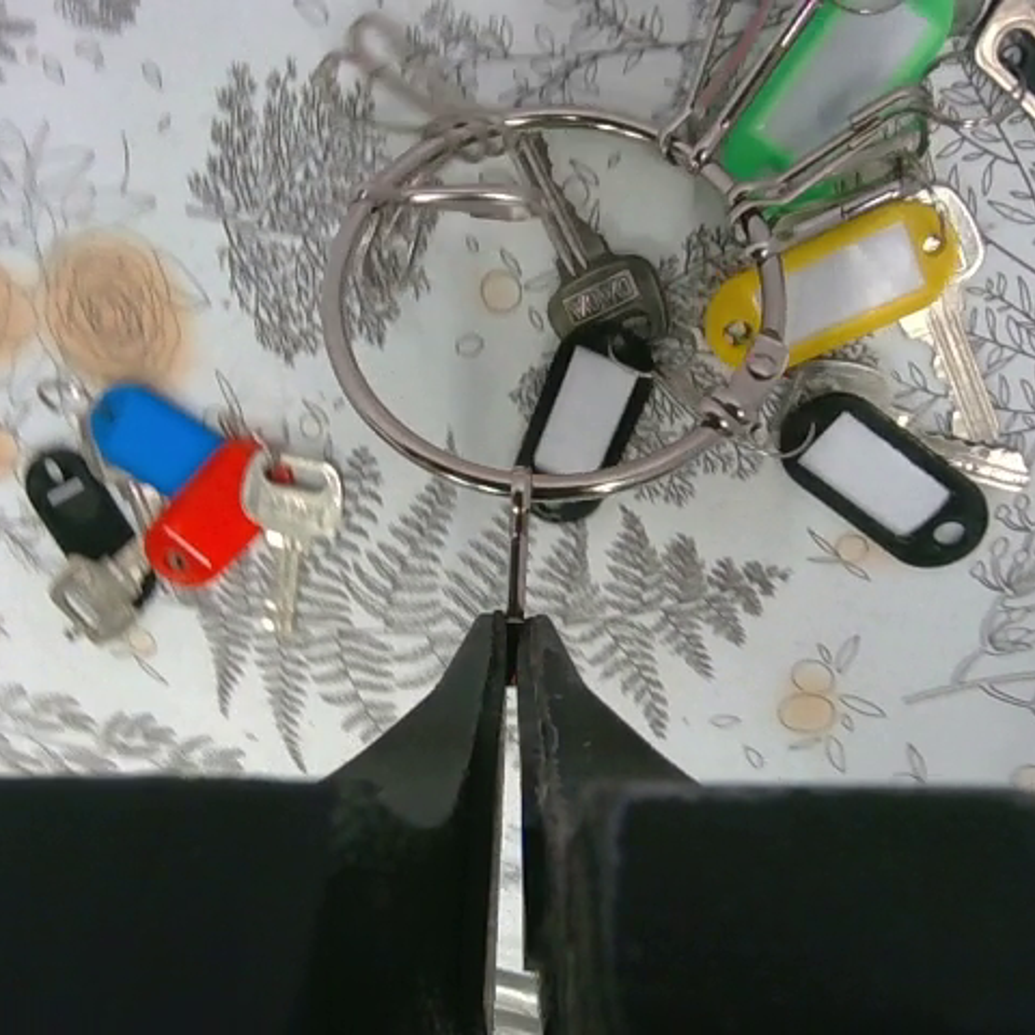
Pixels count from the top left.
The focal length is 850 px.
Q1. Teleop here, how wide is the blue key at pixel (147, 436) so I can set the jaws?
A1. 3.0 centimetres

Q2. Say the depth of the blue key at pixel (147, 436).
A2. 21.0 centimetres

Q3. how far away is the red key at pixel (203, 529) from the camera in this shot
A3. 21.4 centimetres

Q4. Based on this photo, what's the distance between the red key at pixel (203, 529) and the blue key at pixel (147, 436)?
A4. 2.7 centimetres

